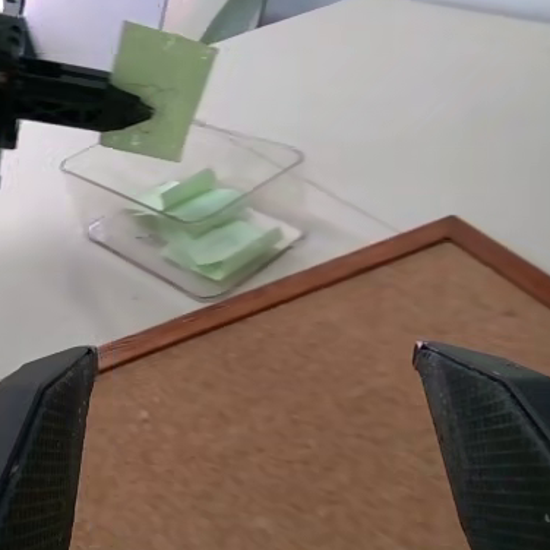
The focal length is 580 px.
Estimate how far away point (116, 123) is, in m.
0.326
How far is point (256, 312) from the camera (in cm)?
30.4
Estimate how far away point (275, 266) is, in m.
0.367
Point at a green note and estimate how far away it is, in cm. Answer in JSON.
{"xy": [163, 66], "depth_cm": 31.6}
